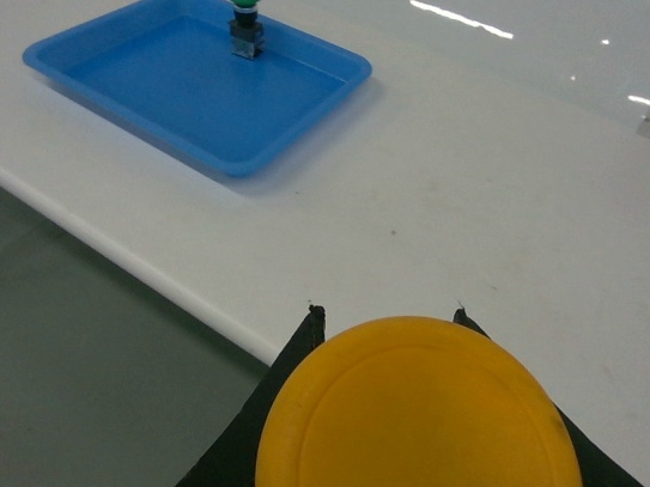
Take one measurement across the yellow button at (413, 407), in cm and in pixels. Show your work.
Physical span ≈ 3.8 cm
Edge pixels: (272, 407), (553, 407)
Span in the image = 553 − 272 = 281 px
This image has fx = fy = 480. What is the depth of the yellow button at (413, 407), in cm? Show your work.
Distance = focal length × physical span / span in the image = 480 × 3.8 / 281 = 6.5 cm
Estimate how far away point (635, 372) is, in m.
0.380
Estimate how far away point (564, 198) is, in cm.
50.6
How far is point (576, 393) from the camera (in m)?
0.364
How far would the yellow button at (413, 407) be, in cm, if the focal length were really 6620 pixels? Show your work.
Distance = focal length × physical span / span in the image = 6620 × 3.8 / 281 = 89.5 cm
